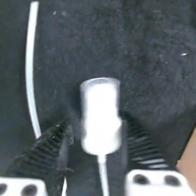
Between the loose white tube located at (30, 61) and pixel (141, 117), which is nearer the lens?
=> the loose white tube located at (30, 61)
What is the distance between the camera and pixel (168, 161)?
=> approximately 8.8 cm
how far away is pixel (167, 82) from the camera in this shot
=> approximately 11.9 cm
Quick one: depth of pixel (127, 14)?
=> approximately 9.9 cm
Is it pixel (74, 76) or pixel (133, 165) that's closer to the camera?
=> pixel (133, 165)
Estimate the distance between the camera and pixel (140, 164).
=> approximately 8.9 cm
